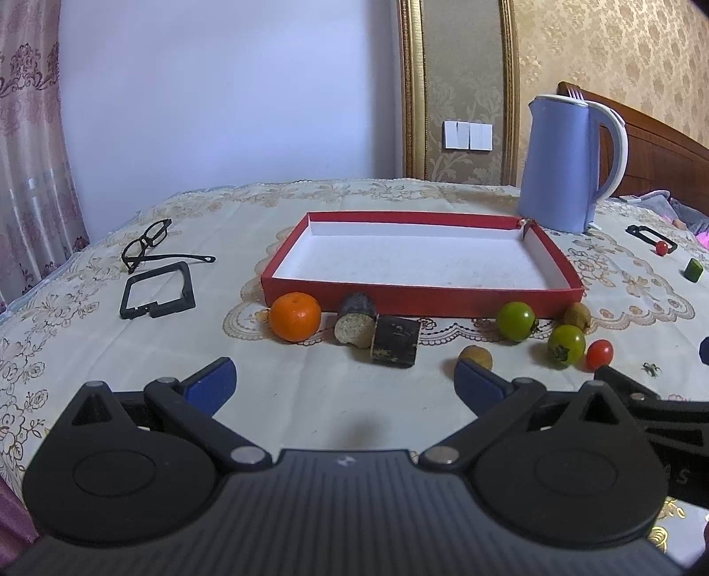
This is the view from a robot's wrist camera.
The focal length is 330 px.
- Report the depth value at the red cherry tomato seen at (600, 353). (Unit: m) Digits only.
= 0.203
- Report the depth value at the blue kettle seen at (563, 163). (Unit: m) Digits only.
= 0.425
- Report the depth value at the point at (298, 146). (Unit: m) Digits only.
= 0.973
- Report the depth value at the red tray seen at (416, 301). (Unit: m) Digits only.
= 0.280
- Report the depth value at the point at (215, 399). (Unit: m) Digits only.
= 0.113
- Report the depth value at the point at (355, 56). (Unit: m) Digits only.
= 0.851
